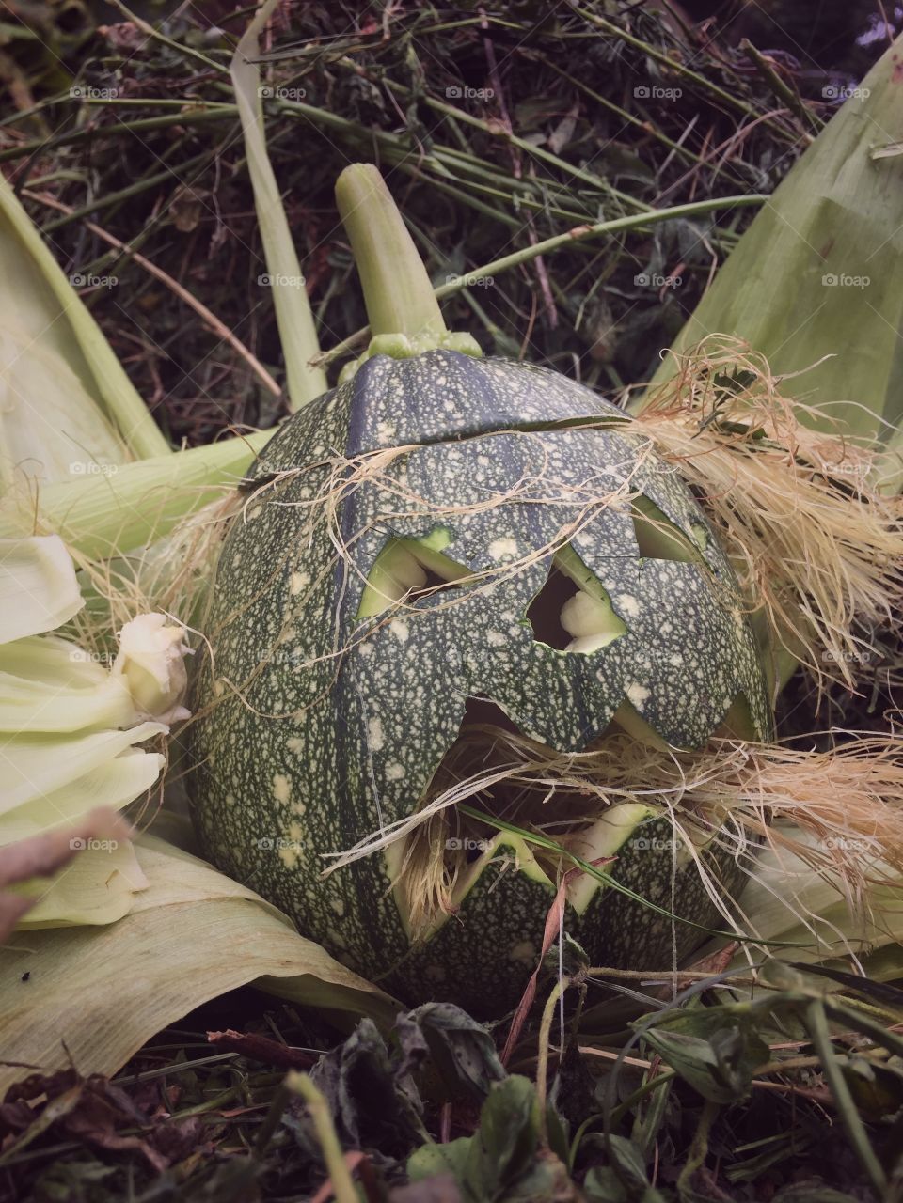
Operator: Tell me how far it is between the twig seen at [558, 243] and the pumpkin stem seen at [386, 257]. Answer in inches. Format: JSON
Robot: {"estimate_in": 4.3}
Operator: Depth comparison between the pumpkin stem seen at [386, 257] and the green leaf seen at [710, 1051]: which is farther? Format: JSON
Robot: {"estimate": "pumpkin stem"}
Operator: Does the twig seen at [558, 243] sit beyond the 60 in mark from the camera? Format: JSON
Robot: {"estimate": false}
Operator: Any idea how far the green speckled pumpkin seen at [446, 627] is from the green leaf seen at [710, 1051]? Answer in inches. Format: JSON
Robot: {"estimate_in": 5.6}
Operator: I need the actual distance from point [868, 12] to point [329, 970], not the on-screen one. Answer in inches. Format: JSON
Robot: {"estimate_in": 18.4}
